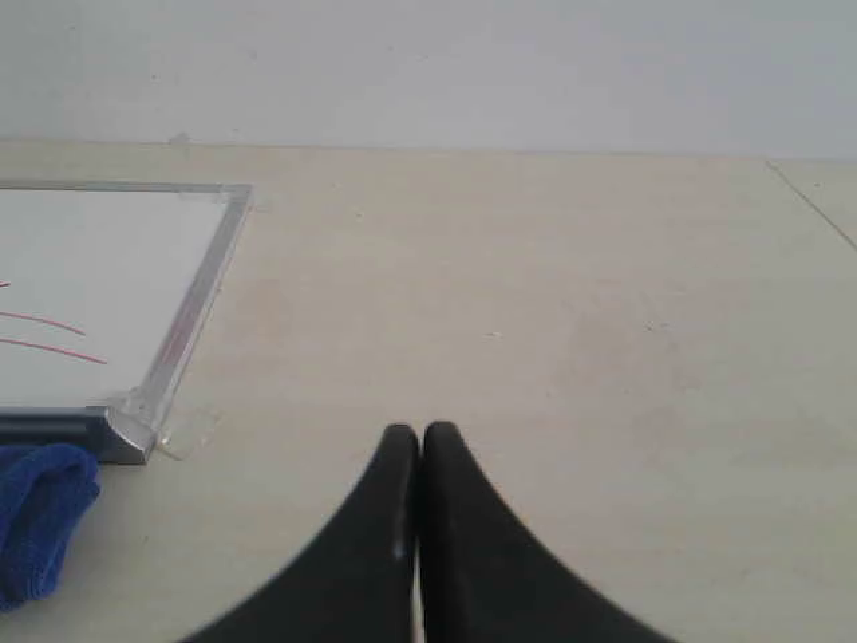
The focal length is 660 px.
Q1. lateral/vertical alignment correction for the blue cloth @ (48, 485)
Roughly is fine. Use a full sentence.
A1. For the TCP to aim directly at the blue cloth, the required in-plane correction is 16 cm left and 11 cm down.

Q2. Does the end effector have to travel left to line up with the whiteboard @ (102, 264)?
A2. yes

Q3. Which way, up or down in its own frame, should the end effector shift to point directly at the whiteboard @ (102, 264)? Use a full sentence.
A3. To aim directly at the whiteboard @ (102, 264), the end effector must shift, in its own frame, down.

